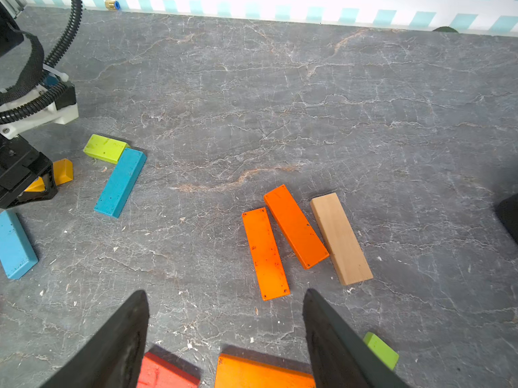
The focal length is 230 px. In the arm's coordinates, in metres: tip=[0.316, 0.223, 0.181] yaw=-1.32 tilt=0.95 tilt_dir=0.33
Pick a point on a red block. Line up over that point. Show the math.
Red block: at (166, 372)
Spot straight below the gripper: (243, 307)
Error right in the picture ≈ -0.074 m
Error up in the picture ≈ -0.052 m
Picture right, in the arm's axes = (cos(yaw), sin(yaw)) = (cos(-1.32), sin(-1.32)) = (0.248, -0.969)
Picture up, in the arm's axes = (-sin(yaw), cos(yaw)) = (0.969, 0.248)
Move = error right * picture right + error up * picture up = -0.074 * (0.248, -0.969) + (-0.052) * (0.969, 0.248) = (-0.069, 0.059) m
Target = tip + move = (0.316, 0.223) + (-0.069, 0.059) = (0.247, 0.282) m
Distance to move = sqrt((-0.069)^2 + 0.059^2) = 0.091 m
Already lined up (within 0.02 m)? 0.091 >= 0.02, so no
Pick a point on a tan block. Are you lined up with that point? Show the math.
Tan block: at (340, 239)
Spot straight below the gripper: (243, 307)
Error right in the picture ≈ 0.109 m
Error up in the picture ≈ 0.063 m
Picture right, in the arm's axes = (cos(yaw), sin(yaw)) = (cos(-1.32), sin(-1.32)) = (0.248, -0.969)
Picture up, in the arm's axes = (-sin(yaw), cos(yaw)) = (0.969, 0.248)
Move = error right * picture right + error up * picture up = 0.109 * (0.248, -0.969) + 0.063 * (0.969, 0.248) = (0.088, -0.090) m
Target = tip + move = (0.316, 0.223) + (0.088, -0.090) = (0.404, 0.133) m
Distance to move = sqrt(0.088^2 + (-0.090)^2) = 0.126 m
Lined up (within 0.02 m)? 0.126 >= 0.02, so no
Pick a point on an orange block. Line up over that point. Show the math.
Orange block: at (258, 374)
Spot straight below the gripper: (243, 307)
Error right in the picture ≈ 0.013 m
Error up in the picture ≈ -0.051 m
Picture right, in the arm's axes = (cos(yaw), sin(yaw)) = (cos(-1.32), sin(-1.32)) = (0.248, -0.969)
Picture up, in the arm's axes = (-sin(yaw), cos(yaw)) = (0.969, 0.248)
Move = error right * picture right + error up * picture up = 0.013 * (0.248, -0.969) + (-0.051) * (0.969, 0.248) = (-0.046, -0.025) m
Target = tip + move = (0.316, 0.223) + (-0.046, -0.025) = (0.270, 0.198) m
Distance to move = sqrt((-0.046)^2 + (-0.025)^2) = 0.052 m
Already lined up (within 0.02 m)? 0.052 >= 0.02, so no
